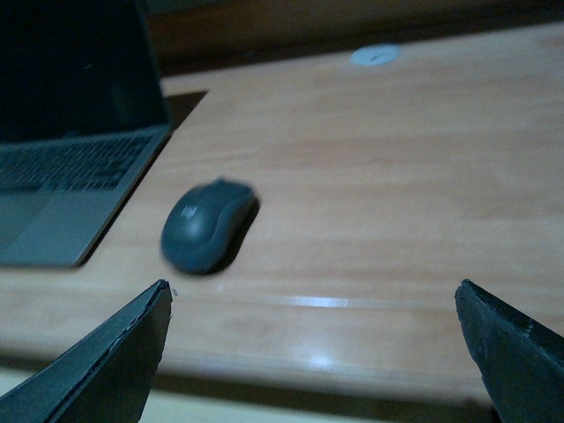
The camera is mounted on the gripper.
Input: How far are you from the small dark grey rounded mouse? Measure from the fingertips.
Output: 0.169 m.
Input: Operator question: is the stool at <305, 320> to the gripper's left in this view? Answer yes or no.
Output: Not visible.
